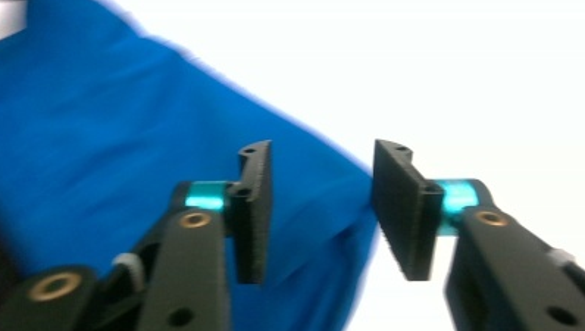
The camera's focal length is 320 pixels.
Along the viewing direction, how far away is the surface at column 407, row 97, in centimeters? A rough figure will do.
approximately 21 cm
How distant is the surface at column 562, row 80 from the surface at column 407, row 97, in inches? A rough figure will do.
approximately 4 in
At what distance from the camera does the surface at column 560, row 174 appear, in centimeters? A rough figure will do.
approximately 18 cm
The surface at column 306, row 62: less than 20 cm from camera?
nope
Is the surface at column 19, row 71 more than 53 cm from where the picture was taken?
nope
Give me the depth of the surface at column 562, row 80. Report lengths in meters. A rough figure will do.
approximately 0.22 m
